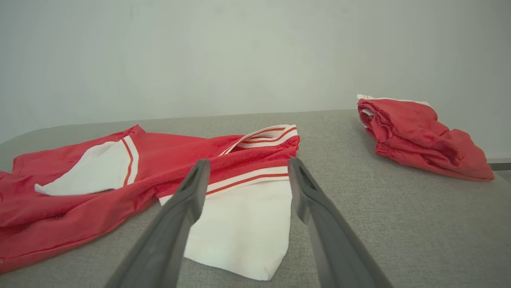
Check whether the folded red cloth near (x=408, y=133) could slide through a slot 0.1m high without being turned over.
Yep

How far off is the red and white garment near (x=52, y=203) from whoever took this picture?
Estimated at 0.217m.

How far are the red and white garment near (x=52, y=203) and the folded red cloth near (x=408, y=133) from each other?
About 0.432m.

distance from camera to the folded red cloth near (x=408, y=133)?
Estimated at 0.235m.

